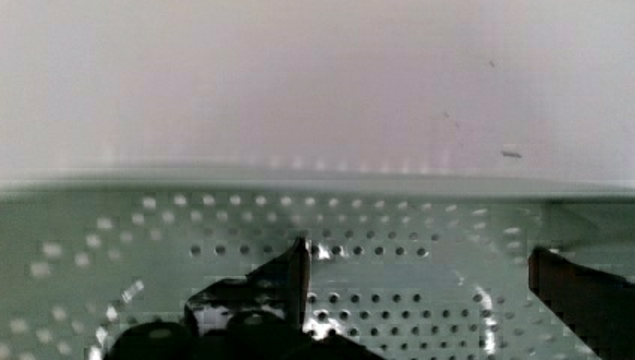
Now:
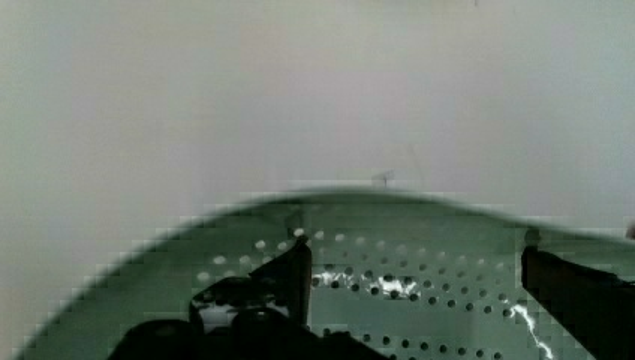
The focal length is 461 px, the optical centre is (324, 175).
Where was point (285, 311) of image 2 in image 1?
on the gripper
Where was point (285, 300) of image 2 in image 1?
on the gripper
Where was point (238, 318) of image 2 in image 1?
on the gripper
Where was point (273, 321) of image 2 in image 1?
on the gripper
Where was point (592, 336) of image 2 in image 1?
on the gripper
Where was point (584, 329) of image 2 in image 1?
on the gripper
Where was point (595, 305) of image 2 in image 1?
on the gripper
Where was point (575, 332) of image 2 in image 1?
on the gripper
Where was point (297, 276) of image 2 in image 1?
on the gripper
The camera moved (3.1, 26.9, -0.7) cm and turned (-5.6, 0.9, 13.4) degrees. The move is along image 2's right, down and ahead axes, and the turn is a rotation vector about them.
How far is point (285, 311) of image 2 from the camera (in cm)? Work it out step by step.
Match in image 1: it moves with the camera, so can't triangulate
Depth ≈ 11.1 cm
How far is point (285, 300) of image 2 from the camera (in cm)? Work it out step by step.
Match in image 1: it moves with the camera, so can't triangulate
Depth ≈ 11.6 cm
